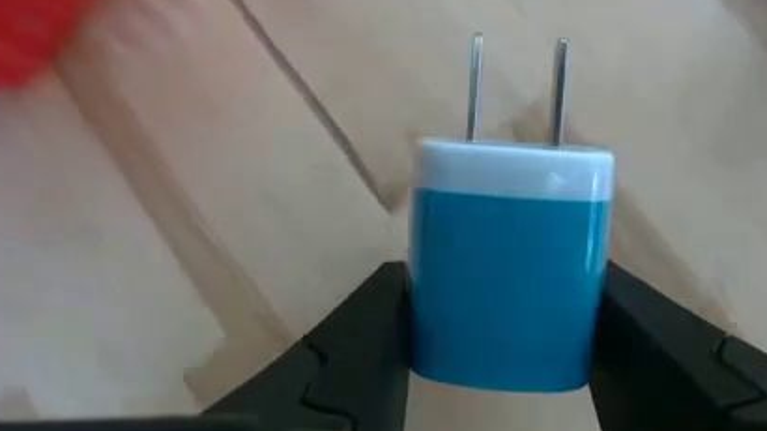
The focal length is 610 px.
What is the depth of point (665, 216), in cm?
14.2
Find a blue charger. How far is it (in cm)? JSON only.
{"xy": [513, 197], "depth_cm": 8.8}
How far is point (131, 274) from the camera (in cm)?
13.7
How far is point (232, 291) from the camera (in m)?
0.136
